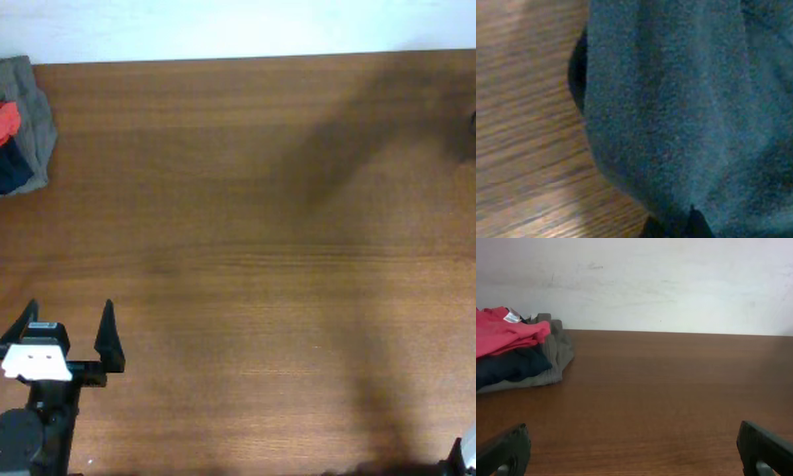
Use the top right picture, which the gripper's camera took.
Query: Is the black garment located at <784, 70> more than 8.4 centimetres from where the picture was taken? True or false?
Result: true
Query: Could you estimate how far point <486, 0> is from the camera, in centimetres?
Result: Depth: 12 centimetres.
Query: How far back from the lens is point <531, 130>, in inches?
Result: Around 5 inches.
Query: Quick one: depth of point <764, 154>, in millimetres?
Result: About 123 millimetres from the camera.
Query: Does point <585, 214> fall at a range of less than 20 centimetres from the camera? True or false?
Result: true
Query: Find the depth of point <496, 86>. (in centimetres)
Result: That's 12 centimetres.
